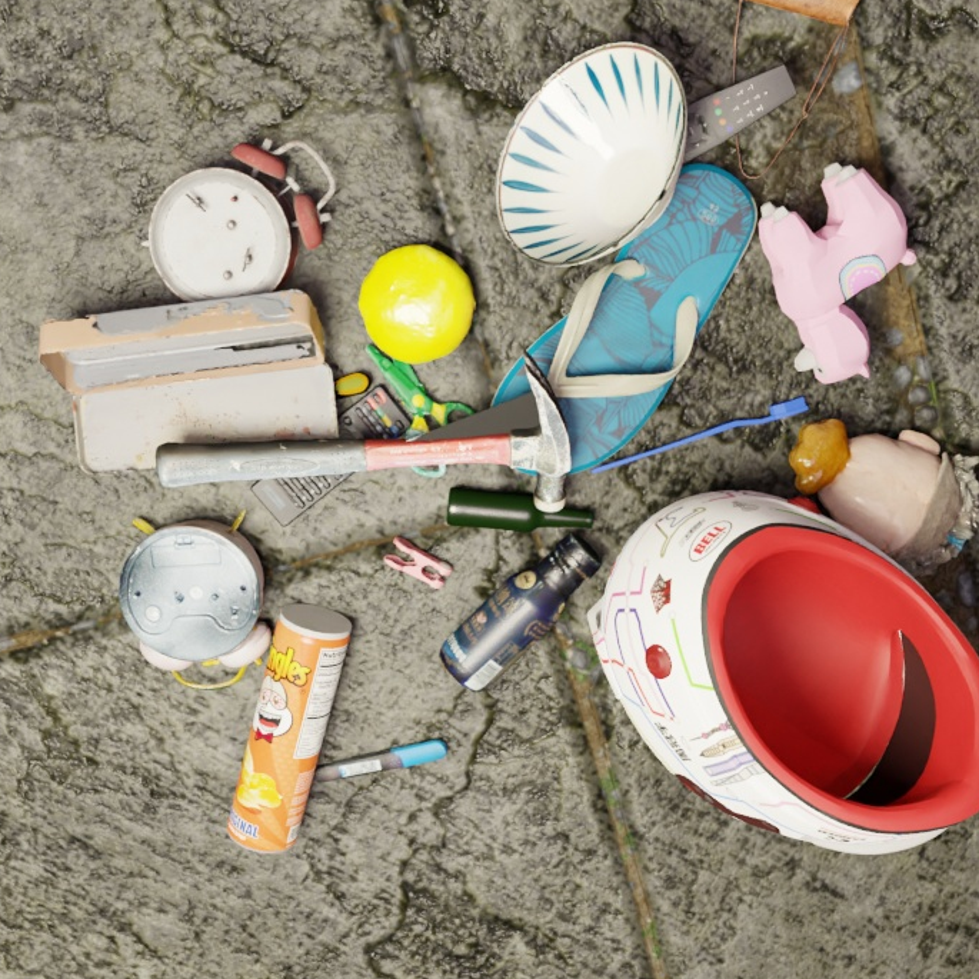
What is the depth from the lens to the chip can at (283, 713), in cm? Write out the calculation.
Edges: (320, 605), (258, 851)
True size across the view ≈ 22.0 cm
Size in pixels = sqrt((320 - 258)^2 + (851 - 605)^2) = 254 px
Focal length ≈ 1310 px
Distance = focal length * true size / size in pixels = 1310 * 22.0 / 254 = 113.5 cm
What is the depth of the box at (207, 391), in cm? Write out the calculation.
Edges: (45, 367), (321, 324)
True size across the view ≈ 22.2 cm
Size in pixels = sqrt((321 - 45)^2 + (367 - 324)^2) = 279 px
Distance = focal length * true size / size in pixels = 1310 * 22.2 / 279 = 104.2 cm
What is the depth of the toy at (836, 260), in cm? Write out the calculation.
Edges: (836, 162), (836, 382)
True size across the view ≈ 17.5 cm
Size in pixels = 382 - 162 = 220 px
Distance = focal length * true size / size in pixels = 1310 * 17.5 / 220 = 104.2 cm
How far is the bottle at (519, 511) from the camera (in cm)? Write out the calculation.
Edges: (447, 505), (594, 518)
True size across the view ≈ 12.4 cm
Size in pixels = sqrt((594 - 447)^2 + (518 - 505)^2) = 148 px
Distance = focal length * true size / size in pixels = 1310 * 12.4 / 148 = 109.8 cm
